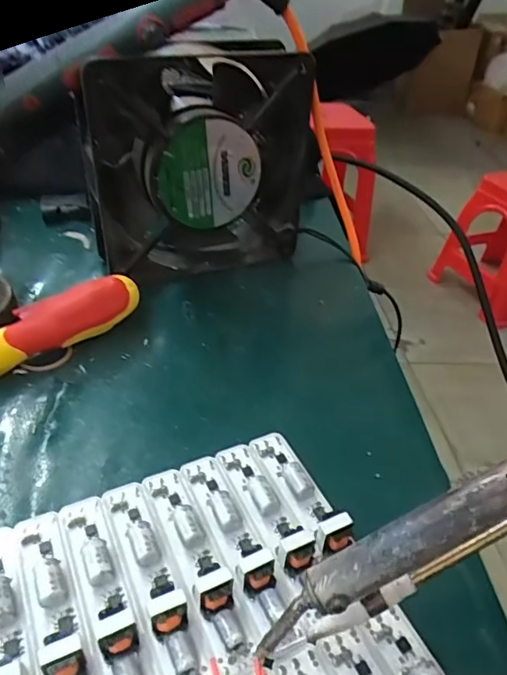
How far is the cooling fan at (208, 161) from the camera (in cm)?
30.2
